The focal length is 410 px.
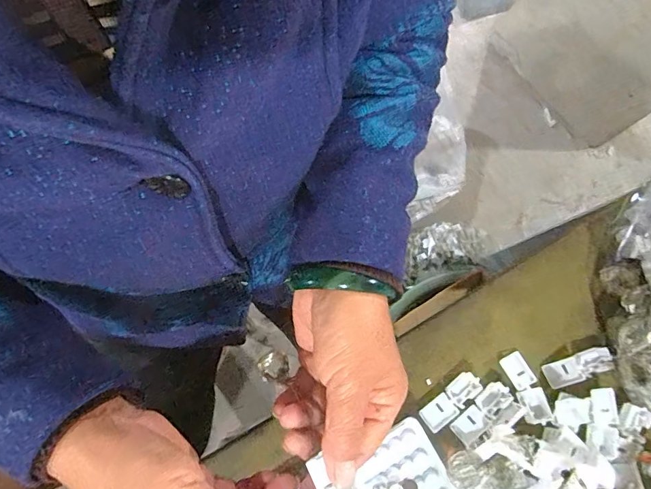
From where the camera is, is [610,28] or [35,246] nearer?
[35,246]

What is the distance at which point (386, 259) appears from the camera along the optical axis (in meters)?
0.244

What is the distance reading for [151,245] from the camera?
0.237 metres

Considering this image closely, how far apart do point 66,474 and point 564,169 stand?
1.323 metres

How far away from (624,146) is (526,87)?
0.309 metres

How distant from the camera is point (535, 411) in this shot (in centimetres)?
34.5

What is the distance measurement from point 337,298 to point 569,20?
3.739ft

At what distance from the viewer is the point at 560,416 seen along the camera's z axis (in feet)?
1.111

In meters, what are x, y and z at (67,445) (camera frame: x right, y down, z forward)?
(-0.135, 0.105, 0.209)

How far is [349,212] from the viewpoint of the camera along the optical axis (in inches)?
9.75

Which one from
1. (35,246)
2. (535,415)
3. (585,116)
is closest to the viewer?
(35,246)

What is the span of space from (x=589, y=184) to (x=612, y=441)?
107.7cm

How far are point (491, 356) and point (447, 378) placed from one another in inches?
1.74

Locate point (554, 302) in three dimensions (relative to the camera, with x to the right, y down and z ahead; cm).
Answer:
(19.9, 5.1, 37.5)

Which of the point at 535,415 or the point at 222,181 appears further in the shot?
the point at 535,415

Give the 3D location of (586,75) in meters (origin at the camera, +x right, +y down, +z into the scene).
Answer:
(0.645, -0.420, 1.075)

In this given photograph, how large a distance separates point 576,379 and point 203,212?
1.065 feet

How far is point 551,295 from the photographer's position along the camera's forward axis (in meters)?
0.377

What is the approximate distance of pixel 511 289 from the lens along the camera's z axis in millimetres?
378

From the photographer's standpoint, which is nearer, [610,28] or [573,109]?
[610,28]

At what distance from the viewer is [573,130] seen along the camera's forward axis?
116.8 cm

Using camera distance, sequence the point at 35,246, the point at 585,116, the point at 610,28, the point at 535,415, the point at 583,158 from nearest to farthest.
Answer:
the point at 35,246 < the point at 535,415 < the point at 610,28 < the point at 585,116 < the point at 583,158

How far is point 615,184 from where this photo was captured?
119.6cm
